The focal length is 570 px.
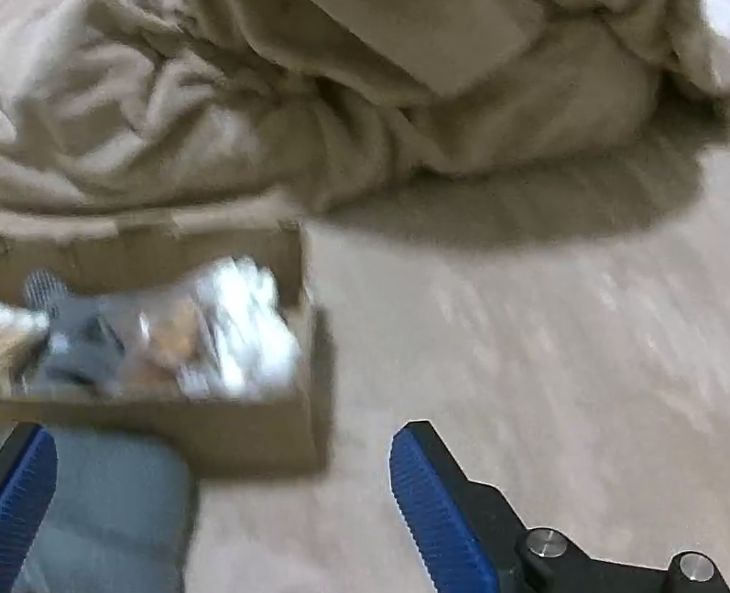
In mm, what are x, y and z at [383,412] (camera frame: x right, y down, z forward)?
(11, 60, 292)

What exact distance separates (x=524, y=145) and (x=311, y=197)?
0.609ft

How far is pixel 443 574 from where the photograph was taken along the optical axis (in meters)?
0.09

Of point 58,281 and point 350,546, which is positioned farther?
point 58,281

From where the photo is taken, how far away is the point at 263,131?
410 millimetres

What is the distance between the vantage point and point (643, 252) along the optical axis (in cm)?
38.5

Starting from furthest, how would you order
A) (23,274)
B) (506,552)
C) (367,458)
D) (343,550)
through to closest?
(23,274)
(367,458)
(343,550)
(506,552)

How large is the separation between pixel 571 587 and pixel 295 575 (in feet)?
0.60

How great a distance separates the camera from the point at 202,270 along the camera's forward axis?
0.32 m

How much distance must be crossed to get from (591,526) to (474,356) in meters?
0.12

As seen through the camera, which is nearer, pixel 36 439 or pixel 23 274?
pixel 36 439

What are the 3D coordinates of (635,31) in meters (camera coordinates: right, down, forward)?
(0.248, -0.218, 0.412)

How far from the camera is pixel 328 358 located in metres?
0.32

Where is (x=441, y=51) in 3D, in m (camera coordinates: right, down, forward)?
(0.057, -0.158, 0.347)

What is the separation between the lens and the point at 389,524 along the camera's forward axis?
244 mm

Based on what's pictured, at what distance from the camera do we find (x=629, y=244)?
0.39m

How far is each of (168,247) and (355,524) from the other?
0.609 feet

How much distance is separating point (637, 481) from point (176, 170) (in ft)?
1.21

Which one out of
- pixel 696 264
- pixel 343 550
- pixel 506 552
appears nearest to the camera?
pixel 506 552

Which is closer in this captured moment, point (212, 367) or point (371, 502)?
point (371, 502)

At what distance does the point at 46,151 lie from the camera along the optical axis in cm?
38.4

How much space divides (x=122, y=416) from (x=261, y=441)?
0.206 ft

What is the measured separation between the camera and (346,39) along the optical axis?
366 millimetres
